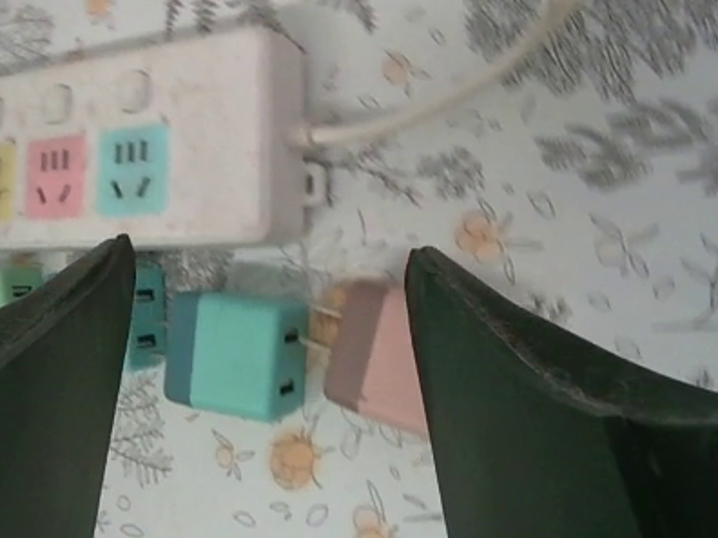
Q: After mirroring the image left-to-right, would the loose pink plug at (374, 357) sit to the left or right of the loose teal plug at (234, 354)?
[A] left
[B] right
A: A
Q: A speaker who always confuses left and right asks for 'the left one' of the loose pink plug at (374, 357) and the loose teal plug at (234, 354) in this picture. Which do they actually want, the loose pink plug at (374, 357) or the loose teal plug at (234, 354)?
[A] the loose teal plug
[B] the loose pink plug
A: B
